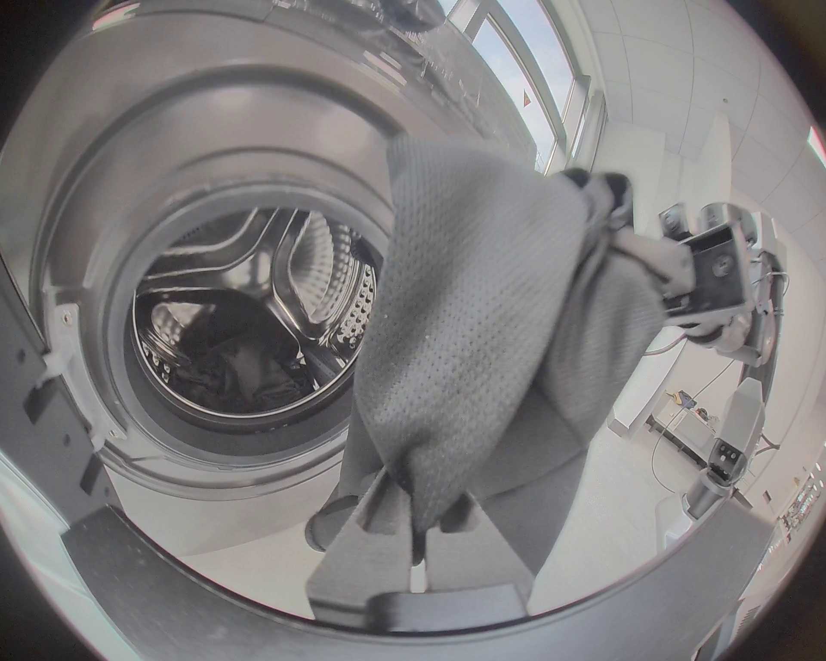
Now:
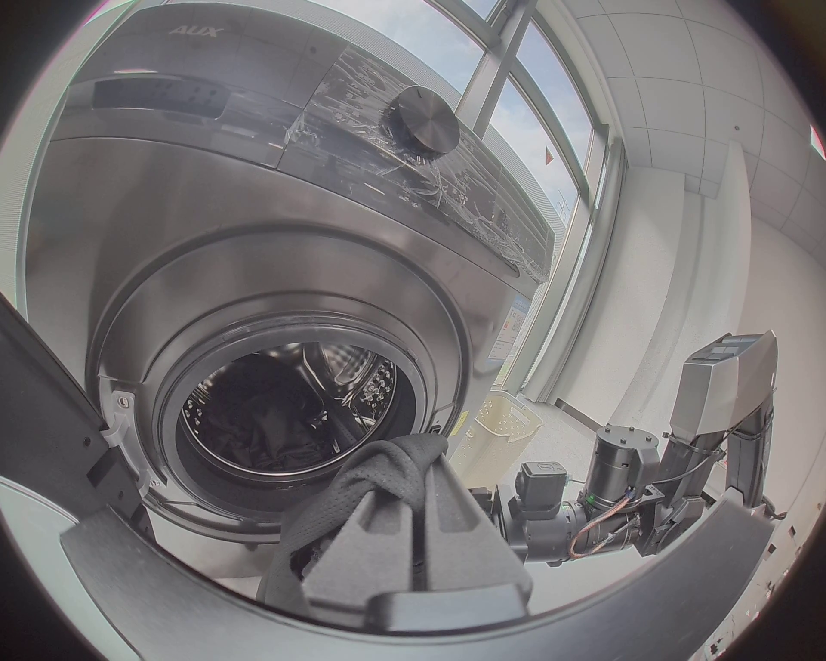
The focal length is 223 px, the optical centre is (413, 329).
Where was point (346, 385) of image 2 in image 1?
[322, 323]
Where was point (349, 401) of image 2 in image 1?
[326, 341]
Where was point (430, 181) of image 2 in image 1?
[416, 49]
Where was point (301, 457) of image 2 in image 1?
[279, 397]
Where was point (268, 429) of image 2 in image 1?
[241, 369]
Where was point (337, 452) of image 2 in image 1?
[316, 389]
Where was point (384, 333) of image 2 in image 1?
[366, 207]
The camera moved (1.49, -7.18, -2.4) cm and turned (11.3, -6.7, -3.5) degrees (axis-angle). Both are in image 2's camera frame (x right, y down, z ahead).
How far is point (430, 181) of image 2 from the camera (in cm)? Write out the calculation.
Match in image 1: (416, 49)
Lens distortion: too large to triangulate
Depth by eye ≈ 16.0 cm
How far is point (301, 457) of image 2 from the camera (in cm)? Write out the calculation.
Match in image 1: (279, 397)
Lens distortion: too large to triangulate
Depth by eye ≈ 35.4 cm
